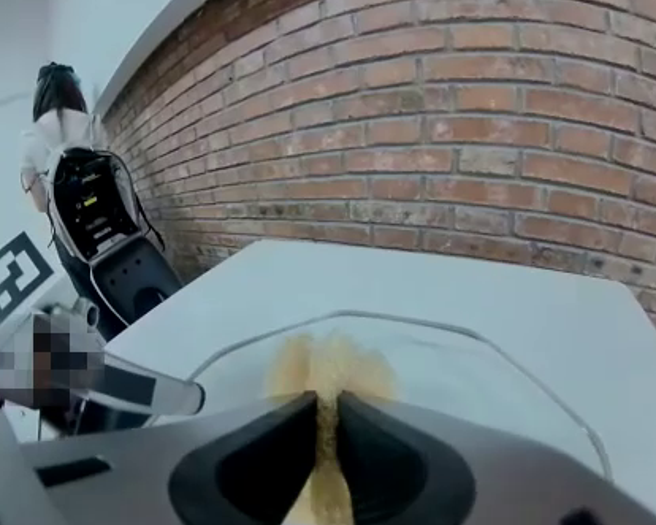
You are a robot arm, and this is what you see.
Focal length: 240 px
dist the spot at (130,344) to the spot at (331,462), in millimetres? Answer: 402 mm
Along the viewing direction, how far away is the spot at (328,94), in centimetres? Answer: 49.0 cm
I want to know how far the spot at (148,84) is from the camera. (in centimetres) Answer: 75.1 cm
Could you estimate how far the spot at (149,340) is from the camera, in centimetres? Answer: 32.5 cm
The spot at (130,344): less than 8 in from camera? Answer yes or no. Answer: no
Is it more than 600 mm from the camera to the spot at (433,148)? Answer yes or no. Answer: no
